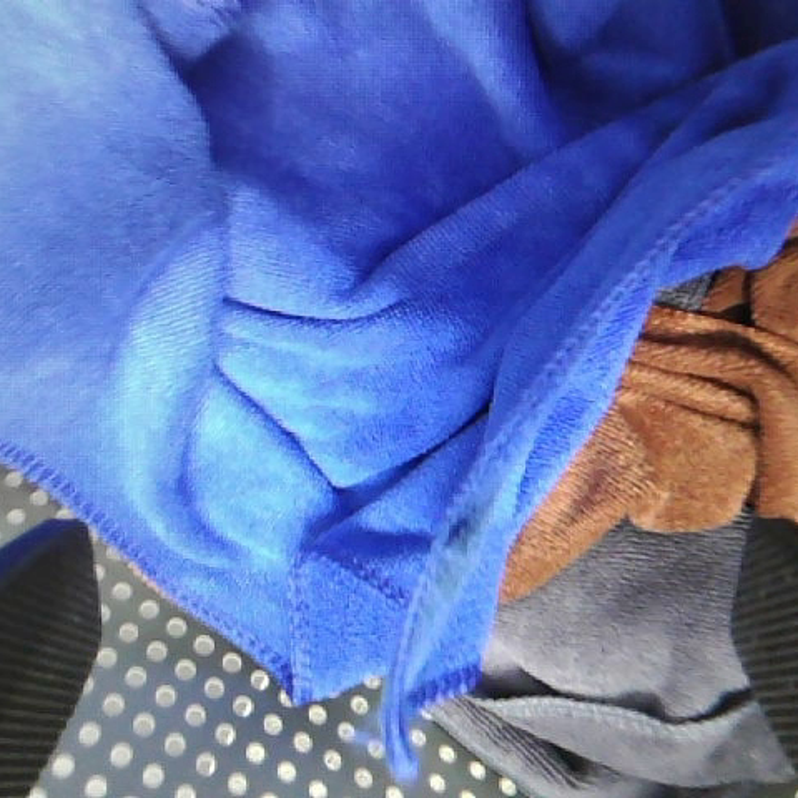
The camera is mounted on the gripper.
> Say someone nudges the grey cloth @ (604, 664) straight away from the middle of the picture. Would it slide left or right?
Right
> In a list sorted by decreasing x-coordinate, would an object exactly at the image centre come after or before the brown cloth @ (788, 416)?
After
